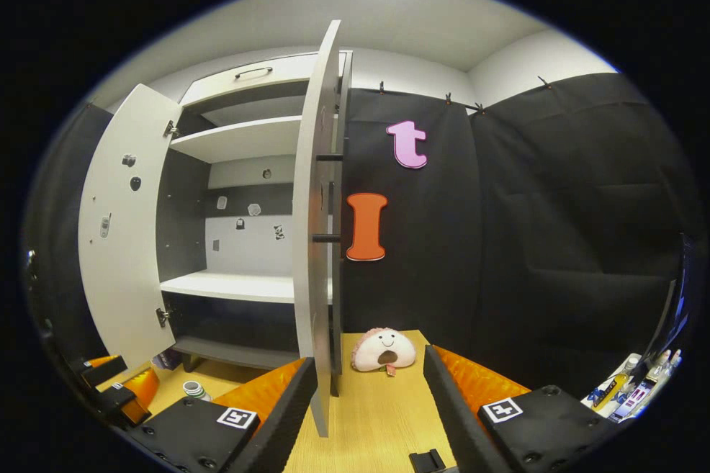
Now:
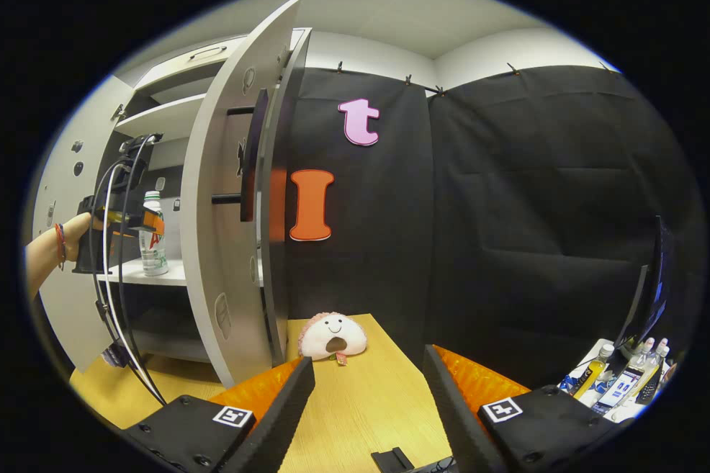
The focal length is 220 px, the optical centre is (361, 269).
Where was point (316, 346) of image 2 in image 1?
[369, 358]
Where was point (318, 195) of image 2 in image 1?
[373, 217]
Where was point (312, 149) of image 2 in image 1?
[365, 172]
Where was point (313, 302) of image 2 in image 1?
[368, 318]
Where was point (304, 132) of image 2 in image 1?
[357, 156]
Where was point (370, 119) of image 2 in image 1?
[418, 142]
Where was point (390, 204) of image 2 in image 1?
[442, 226]
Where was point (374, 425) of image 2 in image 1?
[415, 429]
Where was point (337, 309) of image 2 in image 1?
[390, 325]
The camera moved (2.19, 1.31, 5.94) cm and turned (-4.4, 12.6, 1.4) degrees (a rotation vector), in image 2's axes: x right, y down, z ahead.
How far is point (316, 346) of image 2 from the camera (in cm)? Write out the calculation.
In image 1: (369, 358)
Lens distortion: too large to triangulate
Depth by eye ~ 53.5 cm
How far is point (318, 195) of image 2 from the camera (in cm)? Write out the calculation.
In image 1: (373, 217)
Lens distortion: too large to triangulate
Depth by eye ~ 69.8 cm
